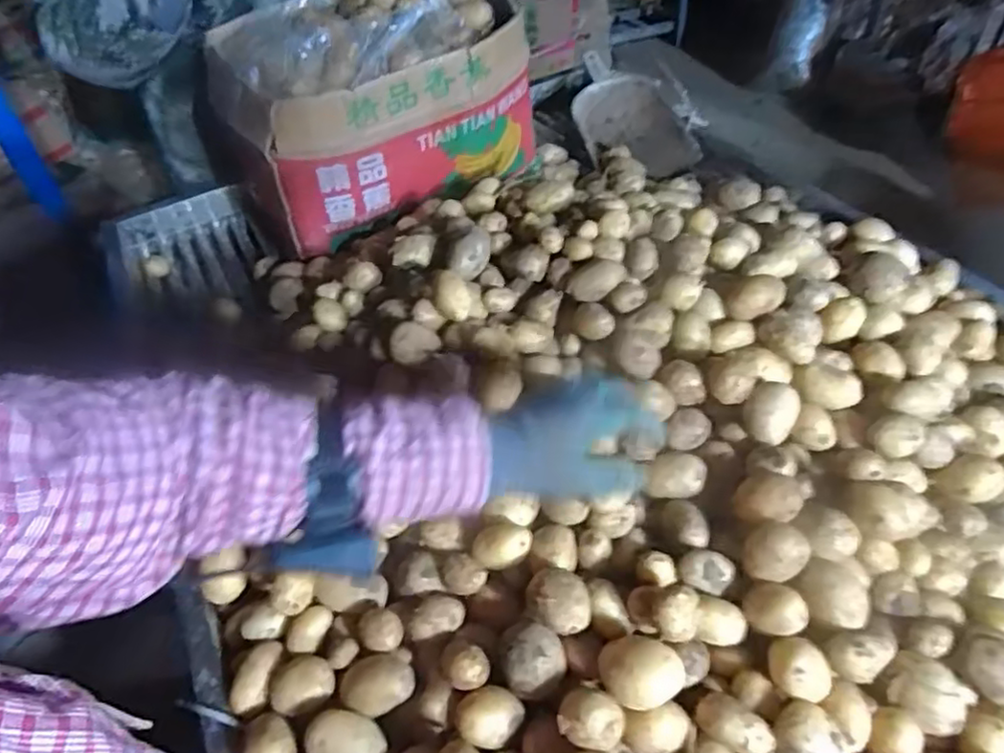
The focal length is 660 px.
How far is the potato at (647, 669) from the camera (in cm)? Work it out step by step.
Edge pixels: (598, 673), (686, 673)
True span ≈ 6.7 cm
Span in pixels = 686 − 598 = 88 px
Depth = focal length × true span ÷ span in pixels = 660 × 6.7 ÷ 88 = 50.2 cm
